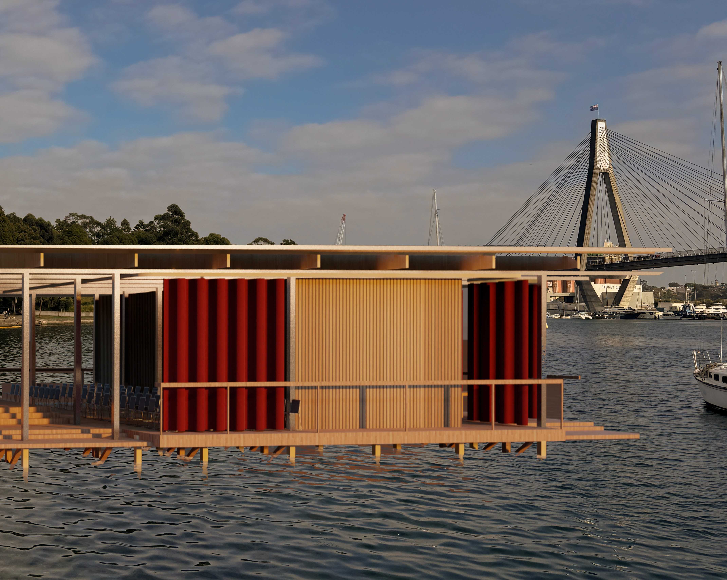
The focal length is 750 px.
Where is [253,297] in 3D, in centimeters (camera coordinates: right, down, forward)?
(-189, 12, 1290)

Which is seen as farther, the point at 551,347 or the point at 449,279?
the point at 551,347

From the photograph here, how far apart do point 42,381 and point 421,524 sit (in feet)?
92.7

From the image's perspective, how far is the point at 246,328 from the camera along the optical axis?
1280 cm

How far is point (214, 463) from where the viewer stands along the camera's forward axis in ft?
63.2

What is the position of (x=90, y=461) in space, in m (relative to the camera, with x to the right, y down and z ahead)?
(-7.14, 4.48, 19.56)

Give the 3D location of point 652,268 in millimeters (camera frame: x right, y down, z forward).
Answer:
(20490, -1528, 53125)

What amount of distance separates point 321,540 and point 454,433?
120 inches

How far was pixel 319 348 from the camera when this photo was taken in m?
13.2

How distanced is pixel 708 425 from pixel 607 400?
7.11 meters

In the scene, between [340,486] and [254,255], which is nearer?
[254,255]

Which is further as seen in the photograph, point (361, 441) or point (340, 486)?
point (340, 486)

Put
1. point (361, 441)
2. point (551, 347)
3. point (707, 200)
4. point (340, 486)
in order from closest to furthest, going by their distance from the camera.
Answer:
point (361, 441) < point (340, 486) < point (707, 200) < point (551, 347)

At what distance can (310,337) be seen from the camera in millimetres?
13219

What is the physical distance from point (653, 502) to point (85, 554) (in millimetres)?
11936

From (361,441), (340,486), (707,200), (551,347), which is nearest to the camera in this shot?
(361,441)

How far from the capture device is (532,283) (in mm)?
13750

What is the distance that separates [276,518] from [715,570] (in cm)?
778

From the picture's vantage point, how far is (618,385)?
43312 millimetres

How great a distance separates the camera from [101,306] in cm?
1812

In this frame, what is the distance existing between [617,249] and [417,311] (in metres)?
3.74

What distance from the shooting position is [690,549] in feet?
44.6

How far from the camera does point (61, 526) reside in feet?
44.7
